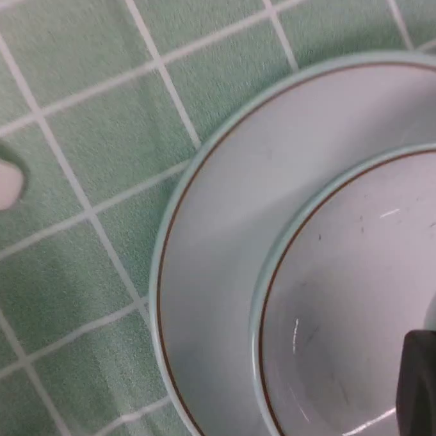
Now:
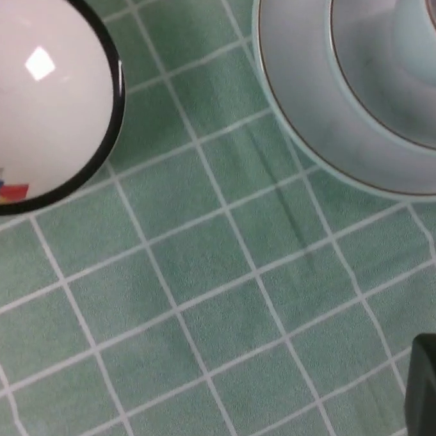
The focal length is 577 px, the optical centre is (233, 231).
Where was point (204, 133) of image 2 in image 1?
[86, 434]
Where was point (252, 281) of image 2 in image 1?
out of view
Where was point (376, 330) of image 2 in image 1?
out of view
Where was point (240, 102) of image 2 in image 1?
[136, 387]
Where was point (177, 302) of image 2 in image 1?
out of view
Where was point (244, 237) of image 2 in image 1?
out of view
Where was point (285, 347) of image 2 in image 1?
out of view
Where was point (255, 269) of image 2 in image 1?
out of view
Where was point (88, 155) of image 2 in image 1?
out of view
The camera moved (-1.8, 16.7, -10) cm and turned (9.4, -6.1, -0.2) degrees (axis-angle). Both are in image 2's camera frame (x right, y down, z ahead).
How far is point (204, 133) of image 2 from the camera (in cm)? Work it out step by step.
Same point in image 1: (86, 434)
Lens distortion: small
Without the rotation = (86, 434) rotated by (-9.4, 6.1, 0.2) degrees = (141, 542)
Disparity in y = 542 - 133 = 409 px
Pixels from centre = 542 - 231 = 311 px
Depth = (focal length * move down - pixels from centre * move ahead) / disparity = (577 * 16.7 - 311 * (-10)) / 409 = (9635.9 - (-3110)) / 409 = 12745.9 / 409 = 31.2 cm
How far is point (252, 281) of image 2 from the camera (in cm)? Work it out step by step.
Same point in image 1: out of view, so can't triangulate
Depth by eye ≈ 31.8 cm
